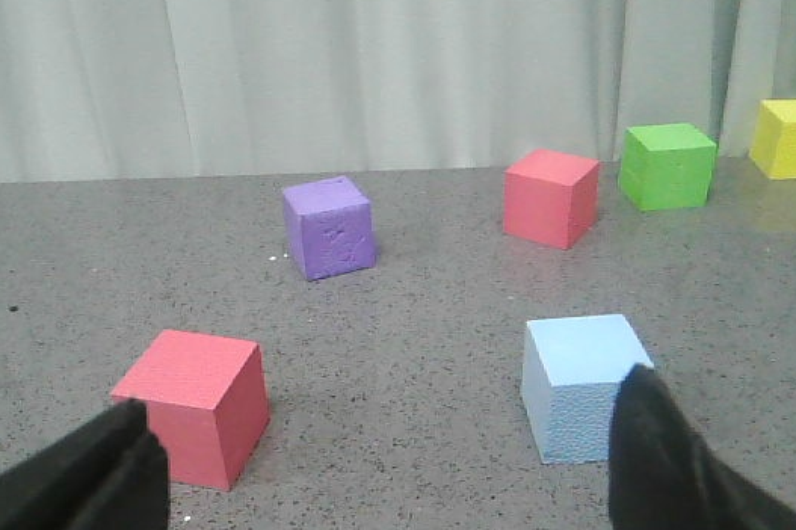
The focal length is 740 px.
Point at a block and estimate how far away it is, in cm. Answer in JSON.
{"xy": [198, 381], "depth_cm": 40.1}
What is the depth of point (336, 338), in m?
0.532
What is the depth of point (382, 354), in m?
0.515
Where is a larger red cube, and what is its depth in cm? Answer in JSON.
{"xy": [550, 184], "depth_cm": 60.5}
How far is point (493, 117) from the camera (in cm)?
75.8
